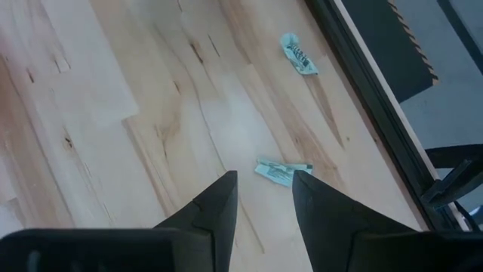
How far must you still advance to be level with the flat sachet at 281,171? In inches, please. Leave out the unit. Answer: 4.9
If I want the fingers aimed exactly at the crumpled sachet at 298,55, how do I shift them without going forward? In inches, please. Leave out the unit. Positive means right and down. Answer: +2.0, -1.8
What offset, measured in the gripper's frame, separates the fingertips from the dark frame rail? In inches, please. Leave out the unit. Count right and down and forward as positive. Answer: +5.4, -0.1, +6.6
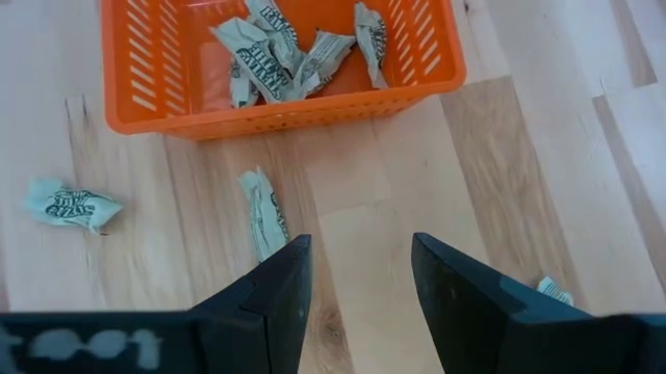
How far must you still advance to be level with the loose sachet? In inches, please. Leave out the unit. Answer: 2.6
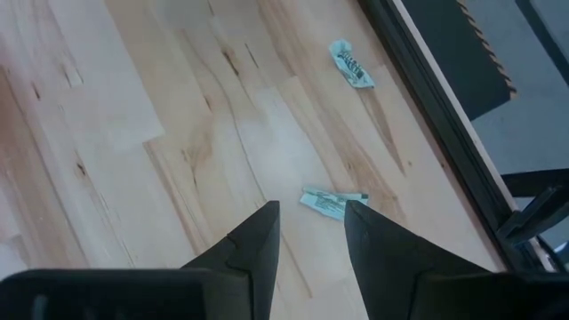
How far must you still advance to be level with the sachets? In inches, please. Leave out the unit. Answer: 4.9
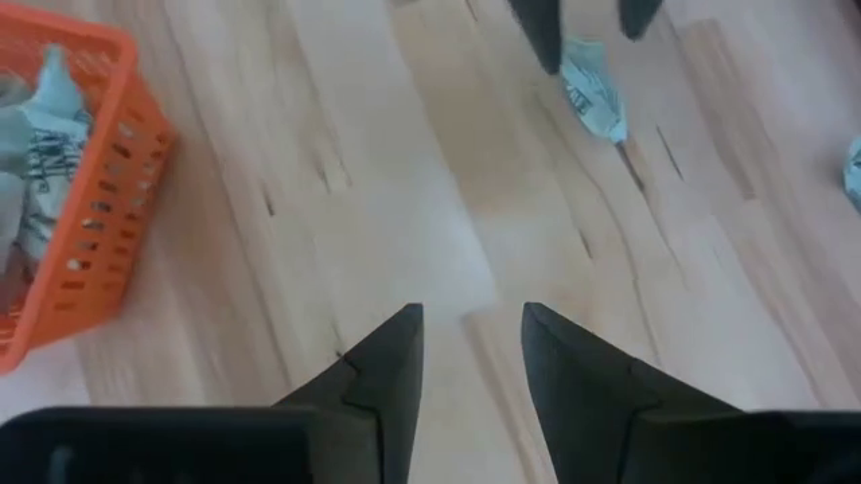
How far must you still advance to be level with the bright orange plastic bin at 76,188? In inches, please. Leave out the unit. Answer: 1.4
